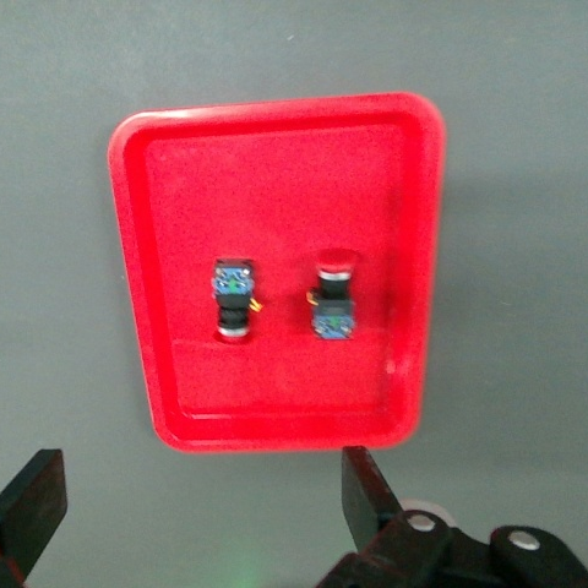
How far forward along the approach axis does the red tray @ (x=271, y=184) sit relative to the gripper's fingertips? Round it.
26 cm
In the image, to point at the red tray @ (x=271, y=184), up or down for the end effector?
Up
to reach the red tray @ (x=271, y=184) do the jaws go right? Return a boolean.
True
